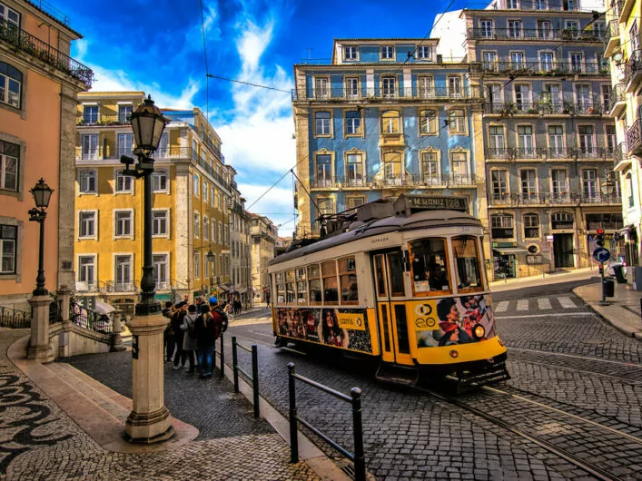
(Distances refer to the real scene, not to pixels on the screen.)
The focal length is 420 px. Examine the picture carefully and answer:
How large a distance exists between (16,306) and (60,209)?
4.64 meters

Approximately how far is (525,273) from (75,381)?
33147 millimetres

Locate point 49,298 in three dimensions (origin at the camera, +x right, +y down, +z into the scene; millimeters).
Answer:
(-6901, 1465, 10741)

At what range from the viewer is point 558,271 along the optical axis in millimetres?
33501

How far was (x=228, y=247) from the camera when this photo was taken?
45883 millimetres

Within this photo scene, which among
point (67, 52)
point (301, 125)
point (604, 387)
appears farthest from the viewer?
point (301, 125)

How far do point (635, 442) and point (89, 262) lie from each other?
3518 cm

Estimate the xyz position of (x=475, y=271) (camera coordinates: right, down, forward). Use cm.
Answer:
(265, 54, 717)

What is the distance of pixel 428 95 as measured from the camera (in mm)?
34133

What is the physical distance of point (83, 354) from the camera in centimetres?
1311

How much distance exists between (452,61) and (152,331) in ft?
130

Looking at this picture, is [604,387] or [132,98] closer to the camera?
[604,387]

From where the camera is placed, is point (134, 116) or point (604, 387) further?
point (604, 387)

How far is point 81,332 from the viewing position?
13373 millimetres

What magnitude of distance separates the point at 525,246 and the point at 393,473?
1329 inches

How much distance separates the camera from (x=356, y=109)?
33.6 m

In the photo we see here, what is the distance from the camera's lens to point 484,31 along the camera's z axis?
36235 mm

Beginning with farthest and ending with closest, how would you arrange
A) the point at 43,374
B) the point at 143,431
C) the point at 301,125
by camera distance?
the point at 301,125 > the point at 43,374 > the point at 143,431

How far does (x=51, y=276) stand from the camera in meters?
18.2

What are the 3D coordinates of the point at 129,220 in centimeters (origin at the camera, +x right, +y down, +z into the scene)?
(-1496, -153, 3293)

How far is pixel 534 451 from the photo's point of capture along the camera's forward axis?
14.7 ft

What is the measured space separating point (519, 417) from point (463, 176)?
30.7 m

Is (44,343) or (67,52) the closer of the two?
(44,343)
